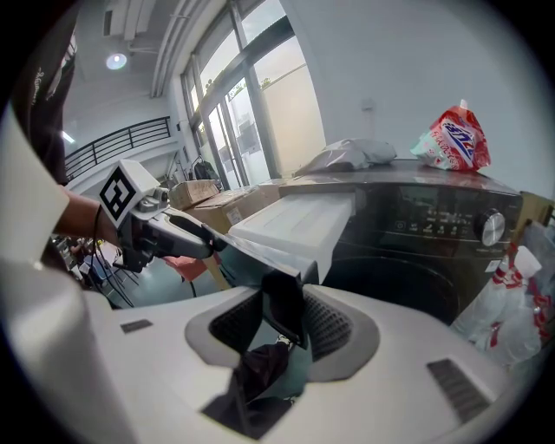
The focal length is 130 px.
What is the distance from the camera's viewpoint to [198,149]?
2.989 m

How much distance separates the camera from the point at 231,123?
1.903 m

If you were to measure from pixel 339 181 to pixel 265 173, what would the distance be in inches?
75.04

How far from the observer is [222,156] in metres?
2.462

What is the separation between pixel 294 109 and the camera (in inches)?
49.17

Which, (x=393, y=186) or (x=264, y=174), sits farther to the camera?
(x=264, y=174)

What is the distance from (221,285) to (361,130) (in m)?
1.702

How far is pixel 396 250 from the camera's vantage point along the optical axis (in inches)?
8.35

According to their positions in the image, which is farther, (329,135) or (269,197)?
(269,197)

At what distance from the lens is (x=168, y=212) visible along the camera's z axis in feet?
0.577

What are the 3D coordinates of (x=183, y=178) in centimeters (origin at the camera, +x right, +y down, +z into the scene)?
(-271.9, -115.7, 295.8)

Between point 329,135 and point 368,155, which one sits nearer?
point 368,155

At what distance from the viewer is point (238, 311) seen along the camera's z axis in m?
0.065

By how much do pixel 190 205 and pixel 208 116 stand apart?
2.920 meters

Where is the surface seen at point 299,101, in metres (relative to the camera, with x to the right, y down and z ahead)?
(0.183, -1.350, 1.163)

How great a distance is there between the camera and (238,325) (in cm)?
6.5

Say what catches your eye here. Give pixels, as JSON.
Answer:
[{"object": "red-and-white bag", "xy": [450, 140]}]

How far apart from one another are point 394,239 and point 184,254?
0.359m
